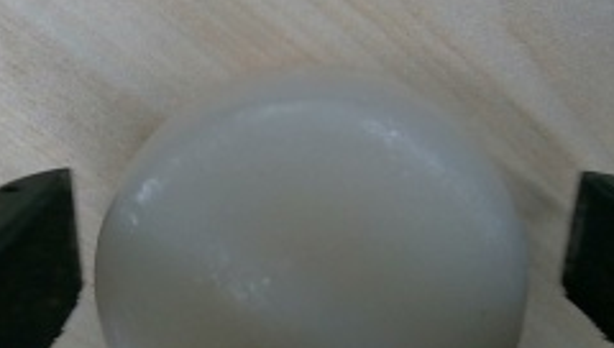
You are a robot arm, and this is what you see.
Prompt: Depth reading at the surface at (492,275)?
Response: ~0.081 meters

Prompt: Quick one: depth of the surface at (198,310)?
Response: ~0.079 meters

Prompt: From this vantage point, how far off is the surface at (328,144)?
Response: ~0.076 meters

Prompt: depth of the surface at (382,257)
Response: ~0.079 meters

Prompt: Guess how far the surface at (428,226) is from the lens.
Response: ~0.078 meters

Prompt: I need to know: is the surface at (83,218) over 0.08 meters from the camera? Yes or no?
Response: yes

